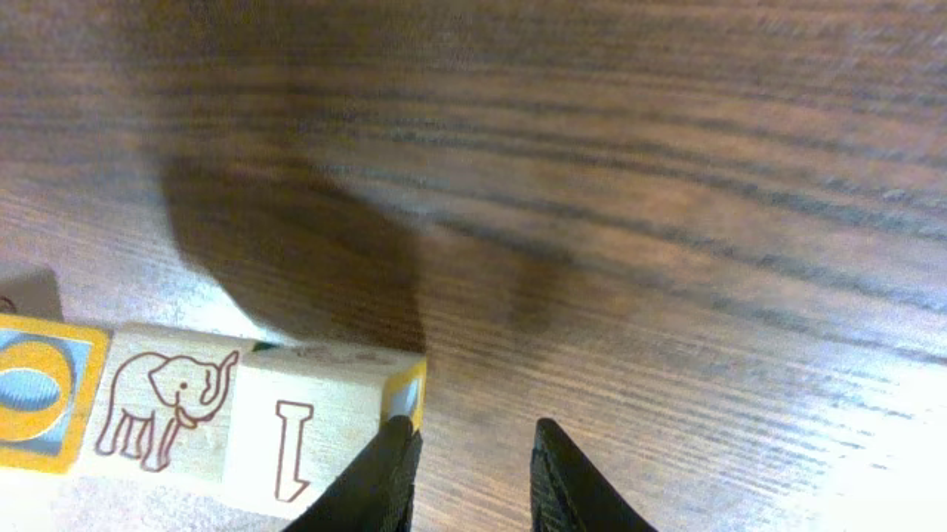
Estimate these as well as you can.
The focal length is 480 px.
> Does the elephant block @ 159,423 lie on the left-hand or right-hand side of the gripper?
left
